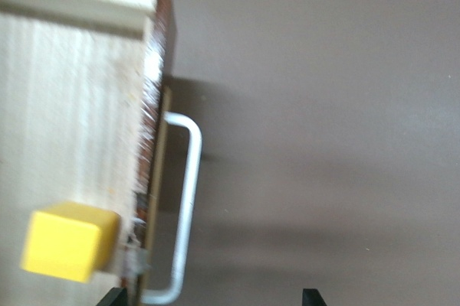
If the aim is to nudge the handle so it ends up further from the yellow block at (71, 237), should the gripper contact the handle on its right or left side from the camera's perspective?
Left.
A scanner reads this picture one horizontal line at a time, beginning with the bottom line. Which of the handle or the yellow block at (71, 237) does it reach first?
The handle.
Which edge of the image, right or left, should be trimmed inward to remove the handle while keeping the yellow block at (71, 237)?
Right.
